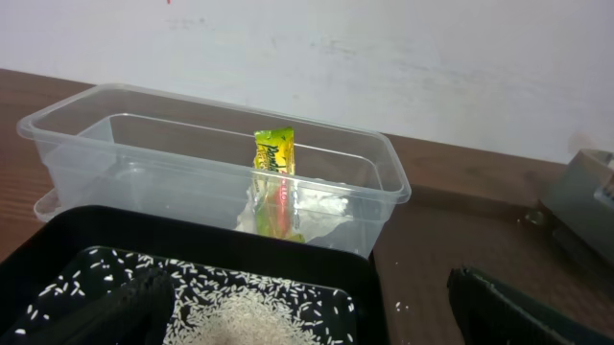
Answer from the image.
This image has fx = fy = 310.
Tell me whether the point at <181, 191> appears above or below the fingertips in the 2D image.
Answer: above
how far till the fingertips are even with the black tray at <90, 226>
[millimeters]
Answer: about 145 mm
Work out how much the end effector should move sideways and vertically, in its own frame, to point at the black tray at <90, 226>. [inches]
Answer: left: 7.3 in and down: 3.3 in
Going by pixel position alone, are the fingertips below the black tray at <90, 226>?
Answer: yes
